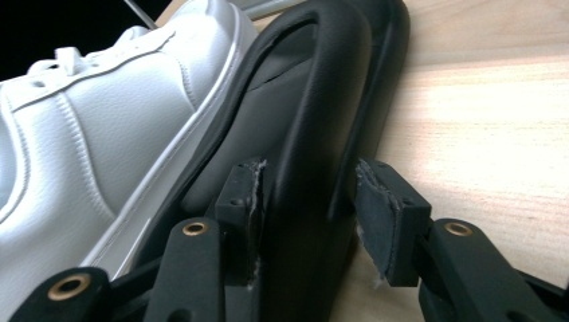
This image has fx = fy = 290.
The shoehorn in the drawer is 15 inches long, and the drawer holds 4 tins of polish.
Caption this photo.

A gripper closes around black footwear beside a white lace-up shoe on a pale wooden surface.

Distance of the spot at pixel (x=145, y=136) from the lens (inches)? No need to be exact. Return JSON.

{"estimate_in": 7}

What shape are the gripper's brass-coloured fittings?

They are round, with a hole in the middle.

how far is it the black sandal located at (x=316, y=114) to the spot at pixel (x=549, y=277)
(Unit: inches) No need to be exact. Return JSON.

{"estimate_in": 3}

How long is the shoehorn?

The shoehorn is 15 inches long.

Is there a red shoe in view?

No, no red shoe.

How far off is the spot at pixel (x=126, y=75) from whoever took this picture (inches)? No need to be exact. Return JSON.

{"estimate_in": 7}

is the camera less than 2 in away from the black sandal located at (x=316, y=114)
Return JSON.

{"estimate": false}

